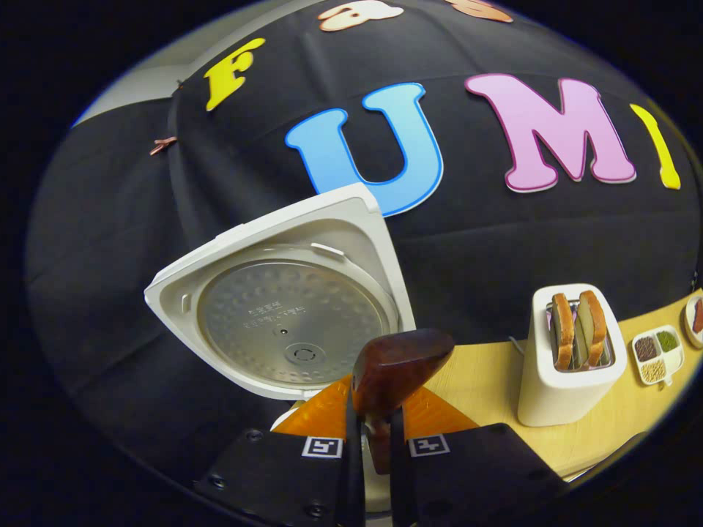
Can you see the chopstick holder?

nope

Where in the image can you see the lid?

<290, 322>

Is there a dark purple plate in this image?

nope

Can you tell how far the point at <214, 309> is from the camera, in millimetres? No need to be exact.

Roughly 178mm.

